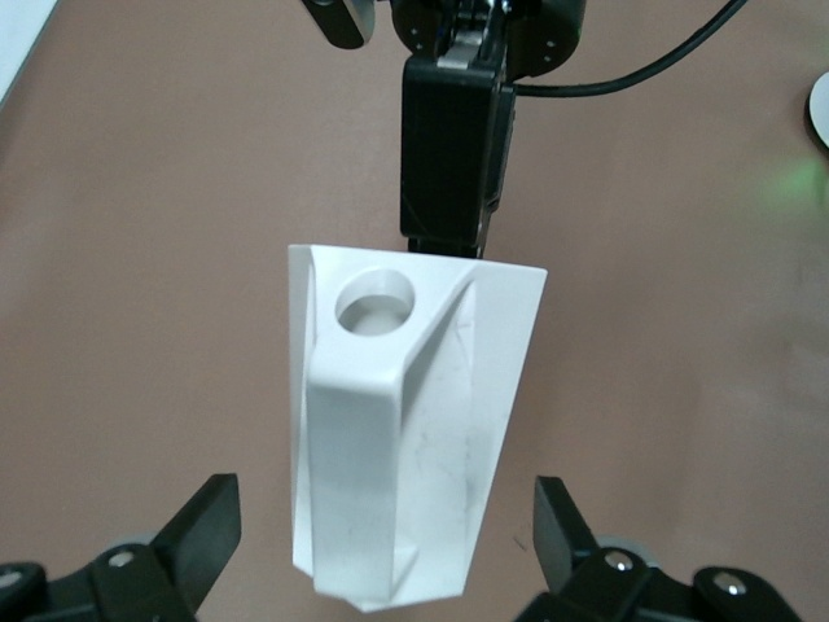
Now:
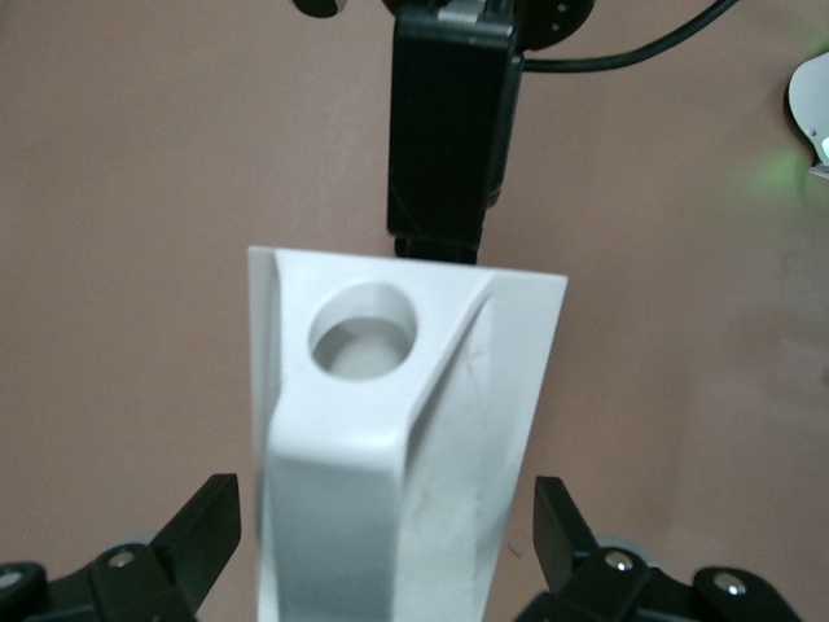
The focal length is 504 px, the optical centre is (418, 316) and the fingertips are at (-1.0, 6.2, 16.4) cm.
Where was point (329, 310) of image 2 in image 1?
[350, 289]
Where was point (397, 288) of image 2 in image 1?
[401, 273]
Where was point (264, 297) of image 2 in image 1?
[302, 284]
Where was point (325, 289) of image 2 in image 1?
[348, 273]
